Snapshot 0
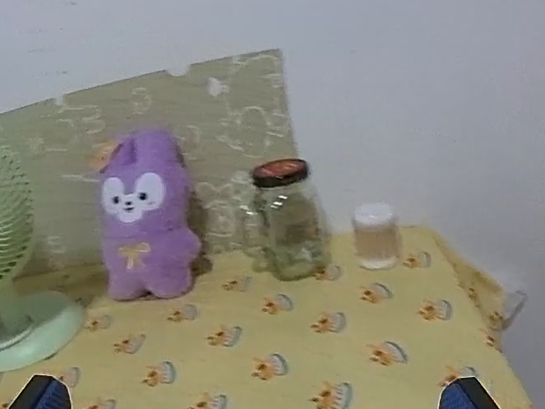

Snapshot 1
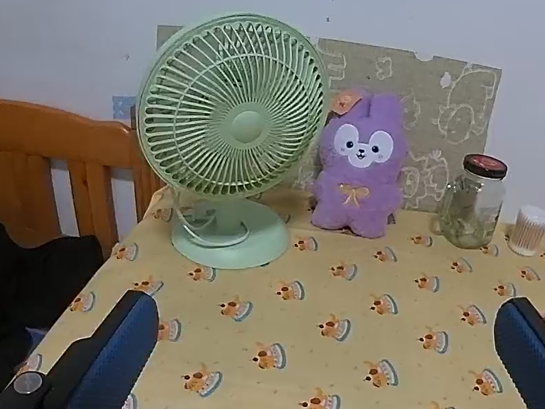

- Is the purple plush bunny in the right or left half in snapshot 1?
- Right.
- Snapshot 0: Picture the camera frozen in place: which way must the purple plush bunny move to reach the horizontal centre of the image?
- Right.
